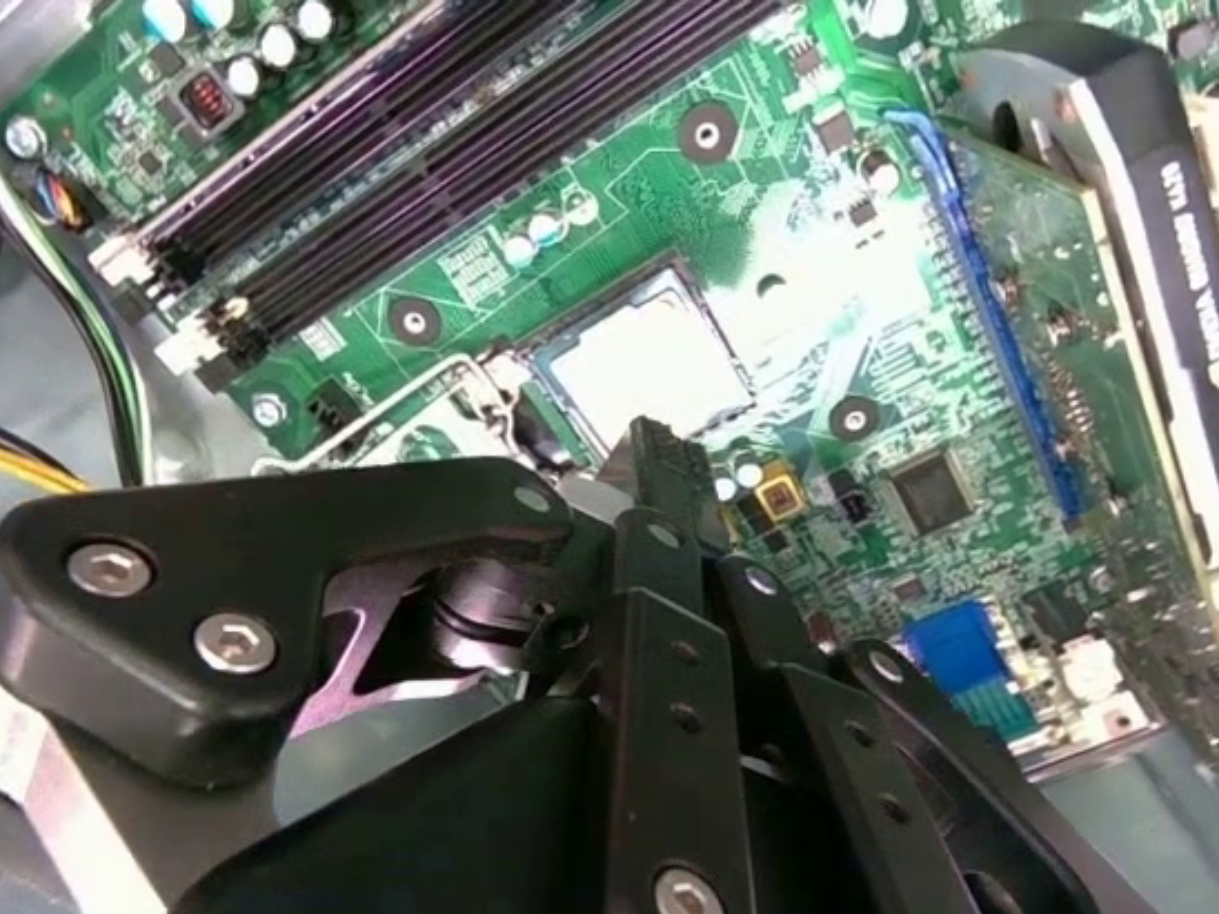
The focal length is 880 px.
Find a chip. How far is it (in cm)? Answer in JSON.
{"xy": [928, 488], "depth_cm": 22.0}
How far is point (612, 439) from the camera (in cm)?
20.8
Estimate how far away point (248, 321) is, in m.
0.193
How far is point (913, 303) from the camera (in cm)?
19.6
